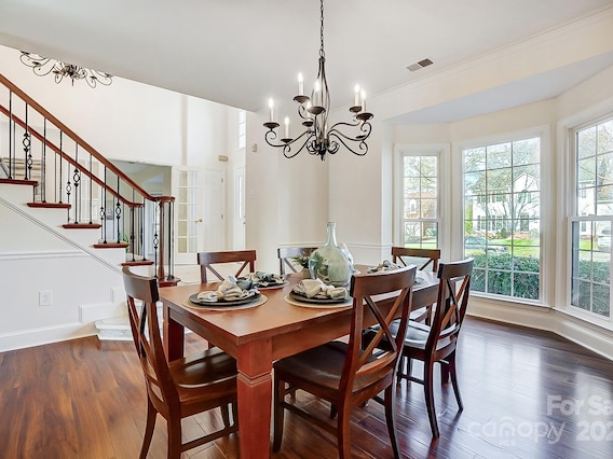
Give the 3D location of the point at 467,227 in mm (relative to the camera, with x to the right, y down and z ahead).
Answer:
(2019, -19, 4041)

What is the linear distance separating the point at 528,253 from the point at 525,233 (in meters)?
0.23

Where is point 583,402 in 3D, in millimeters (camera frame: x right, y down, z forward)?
(1751, 1095, 2028)

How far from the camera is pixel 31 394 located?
2.21m

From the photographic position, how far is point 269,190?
4.37 metres

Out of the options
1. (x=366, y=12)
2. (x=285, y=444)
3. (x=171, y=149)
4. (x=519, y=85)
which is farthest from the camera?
(x=171, y=149)

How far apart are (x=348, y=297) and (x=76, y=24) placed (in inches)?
116

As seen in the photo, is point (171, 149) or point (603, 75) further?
point (171, 149)

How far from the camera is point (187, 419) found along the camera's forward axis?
1.93 m

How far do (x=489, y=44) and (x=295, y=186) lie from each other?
2565mm

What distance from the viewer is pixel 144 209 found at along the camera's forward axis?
4721mm

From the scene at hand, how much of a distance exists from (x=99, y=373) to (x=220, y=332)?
76.5 inches

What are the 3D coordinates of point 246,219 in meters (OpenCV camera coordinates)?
(-0.86, -0.15, 4.72)

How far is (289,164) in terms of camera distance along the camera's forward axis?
14.2ft

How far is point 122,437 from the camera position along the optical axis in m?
1.75

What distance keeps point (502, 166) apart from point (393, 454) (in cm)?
339

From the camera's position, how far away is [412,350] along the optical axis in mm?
1838

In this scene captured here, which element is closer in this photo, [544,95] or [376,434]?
[376,434]

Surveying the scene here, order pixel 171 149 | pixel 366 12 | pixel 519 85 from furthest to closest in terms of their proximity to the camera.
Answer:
1. pixel 171 149
2. pixel 519 85
3. pixel 366 12

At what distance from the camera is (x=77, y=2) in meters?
2.34

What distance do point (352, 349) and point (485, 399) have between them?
4.58ft

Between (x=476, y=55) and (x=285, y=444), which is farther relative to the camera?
(x=476, y=55)

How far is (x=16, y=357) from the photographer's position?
112 inches
